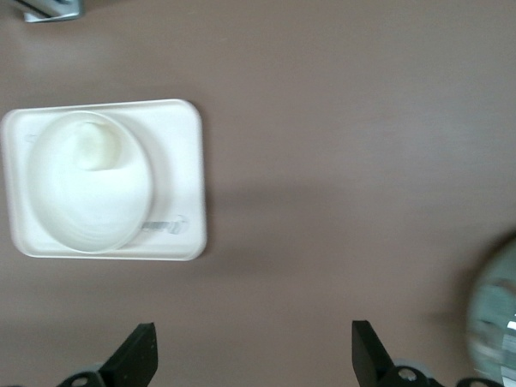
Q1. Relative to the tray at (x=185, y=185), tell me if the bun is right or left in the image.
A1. left

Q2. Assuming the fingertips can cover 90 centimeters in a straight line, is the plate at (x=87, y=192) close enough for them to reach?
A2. yep

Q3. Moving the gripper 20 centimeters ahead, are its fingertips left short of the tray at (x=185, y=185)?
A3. yep

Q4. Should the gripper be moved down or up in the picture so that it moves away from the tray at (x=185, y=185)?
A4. down

